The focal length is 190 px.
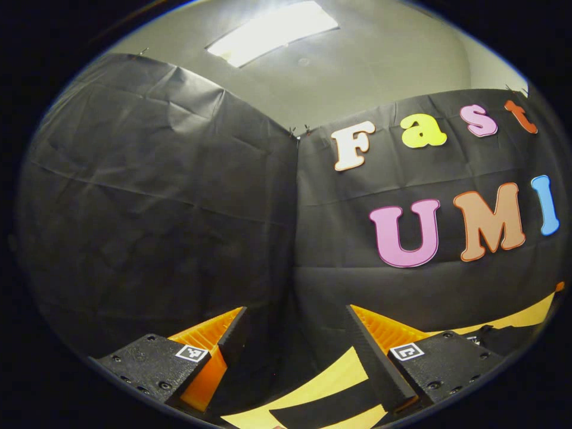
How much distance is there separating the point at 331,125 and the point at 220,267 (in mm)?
1090

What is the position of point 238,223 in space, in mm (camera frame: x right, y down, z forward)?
(-173, 35, 672)

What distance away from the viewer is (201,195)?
0.559m

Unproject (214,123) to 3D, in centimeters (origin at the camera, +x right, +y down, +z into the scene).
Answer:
(-29.4, -41.9, 64.7)

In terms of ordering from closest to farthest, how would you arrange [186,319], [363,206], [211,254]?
[186,319]
[211,254]
[363,206]

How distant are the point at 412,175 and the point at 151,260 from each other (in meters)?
1.017

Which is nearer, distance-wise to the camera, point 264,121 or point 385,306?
point 385,306

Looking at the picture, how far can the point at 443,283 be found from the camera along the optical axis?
1.637 ft

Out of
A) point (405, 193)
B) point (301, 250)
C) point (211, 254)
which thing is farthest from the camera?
point (301, 250)

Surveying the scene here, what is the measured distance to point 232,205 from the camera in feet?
2.181

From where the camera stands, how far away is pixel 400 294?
0.602 meters

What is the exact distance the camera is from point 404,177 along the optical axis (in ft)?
2.358

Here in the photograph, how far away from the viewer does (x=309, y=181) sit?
1.054 metres

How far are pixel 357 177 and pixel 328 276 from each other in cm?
56.9

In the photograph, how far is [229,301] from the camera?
1.769 ft

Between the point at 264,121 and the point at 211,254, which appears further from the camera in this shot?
the point at 264,121

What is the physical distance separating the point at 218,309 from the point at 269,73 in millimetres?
1900

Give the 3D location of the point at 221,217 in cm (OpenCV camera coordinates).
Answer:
(-21.9, 1.0, 61.2)

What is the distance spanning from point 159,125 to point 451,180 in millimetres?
1130

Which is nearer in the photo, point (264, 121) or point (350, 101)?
point (264, 121)

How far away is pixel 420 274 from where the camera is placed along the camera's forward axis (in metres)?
0.574

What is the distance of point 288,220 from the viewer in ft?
3.083

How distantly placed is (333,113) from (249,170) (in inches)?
38.36
